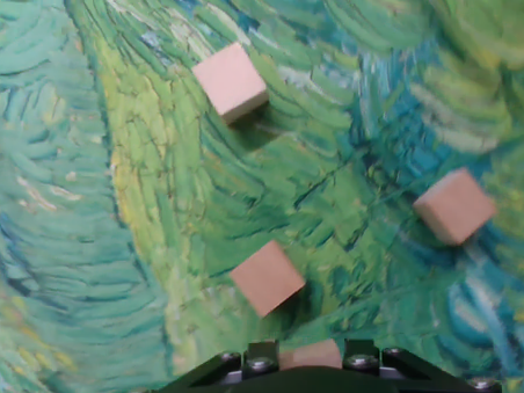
Judging by the image, how wide do you think the light wooden block at column 268, row 279 is? Tell me briefly.

Looks like 30 mm.

